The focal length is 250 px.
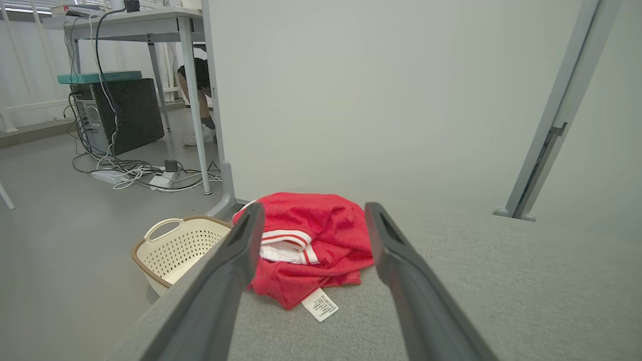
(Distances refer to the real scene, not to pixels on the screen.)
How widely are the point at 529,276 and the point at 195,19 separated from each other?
4.209 ft

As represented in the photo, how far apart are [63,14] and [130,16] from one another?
0.696 metres

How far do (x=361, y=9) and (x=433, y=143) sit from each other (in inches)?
16.17

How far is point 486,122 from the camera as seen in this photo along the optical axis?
672 millimetres

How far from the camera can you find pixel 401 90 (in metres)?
0.710

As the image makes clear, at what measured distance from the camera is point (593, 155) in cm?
61.2

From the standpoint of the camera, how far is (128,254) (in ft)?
2.825

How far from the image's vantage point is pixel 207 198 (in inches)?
49.22

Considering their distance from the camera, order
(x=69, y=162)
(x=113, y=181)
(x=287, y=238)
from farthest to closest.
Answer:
1. (x=69, y=162)
2. (x=113, y=181)
3. (x=287, y=238)

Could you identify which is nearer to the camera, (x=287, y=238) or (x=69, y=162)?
(x=287, y=238)

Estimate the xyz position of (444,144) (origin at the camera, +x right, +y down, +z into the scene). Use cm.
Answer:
(35.3, -10.3, 72.5)

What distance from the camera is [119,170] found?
1.456 m

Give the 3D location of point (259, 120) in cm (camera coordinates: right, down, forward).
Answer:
(-21.2, -20.8, 88.4)

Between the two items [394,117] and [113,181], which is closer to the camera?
[394,117]

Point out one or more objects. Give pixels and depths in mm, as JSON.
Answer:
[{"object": "garment", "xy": [309, 245], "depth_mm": 287}]

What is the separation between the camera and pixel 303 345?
0.711ft

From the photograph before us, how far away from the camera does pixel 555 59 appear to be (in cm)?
57.7
